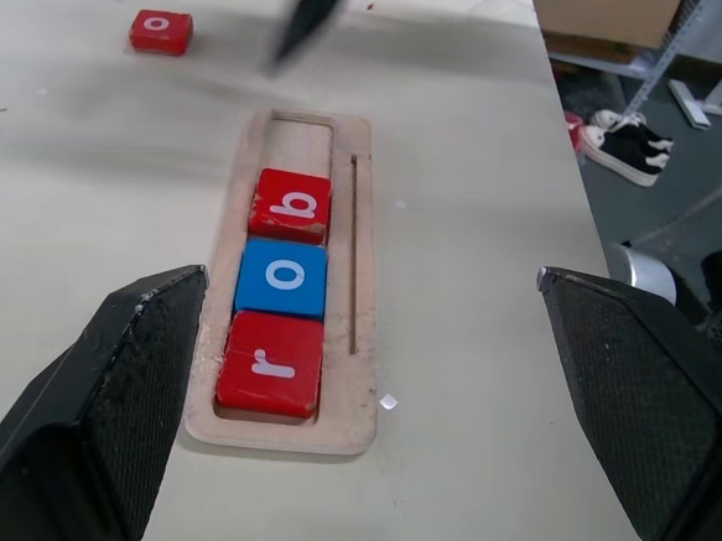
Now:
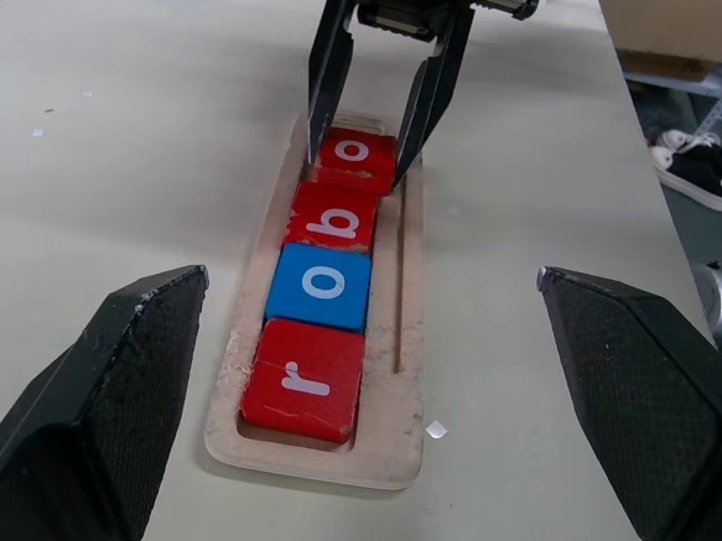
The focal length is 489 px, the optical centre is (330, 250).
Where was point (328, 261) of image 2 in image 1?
[289, 255]
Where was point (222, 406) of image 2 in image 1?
[199, 392]
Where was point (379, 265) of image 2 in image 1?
[335, 257]
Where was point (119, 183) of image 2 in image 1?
[82, 184]
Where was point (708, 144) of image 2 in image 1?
[636, 123]
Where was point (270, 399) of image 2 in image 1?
[242, 383]
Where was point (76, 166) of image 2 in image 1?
[37, 167]
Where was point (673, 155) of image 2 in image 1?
[604, 134]
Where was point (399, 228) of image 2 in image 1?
[351, 222]
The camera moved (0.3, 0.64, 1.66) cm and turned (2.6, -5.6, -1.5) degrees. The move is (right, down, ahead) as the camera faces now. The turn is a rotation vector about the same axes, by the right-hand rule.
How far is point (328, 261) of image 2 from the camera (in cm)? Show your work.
Same point in image 1: (289, 255)
Lens distortion: small
Corrected for the turn = (289, 255) rotated by (-2.6, 5.6, 1.5) degrees = (336, 277)
Parallax in y = 277 - 261 = 16 px
Pixels from centre = 277 - 250 = 27 px
Depth = (focal length * move down - pixels from centre * move ahead) / parallax = (489 * 0.64 - 27 * 1.66) / 16 = (312.96 - 44.82) / 16 = 268.14 / 16 = 16.8 cm
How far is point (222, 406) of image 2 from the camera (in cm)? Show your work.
Same point in image 1: (199, 392)
Lens distortion: small
Corrected for the turn = (199, 392) rotated by (-2.6, 5.6, 1.5) degrees = (244, 410)
Parallax in x = 244 - 222 = 22 px
Pixels from centre = 244 - 330 = -86 px
Depth = (focal length * move right - pixels from centre * move ahead) / parallax = (489 * 0.3 - (-86) * 1.66) / 22 = (146.7 - (-142.76)) / 22 = 289.46 / 22 = 13.2 cm
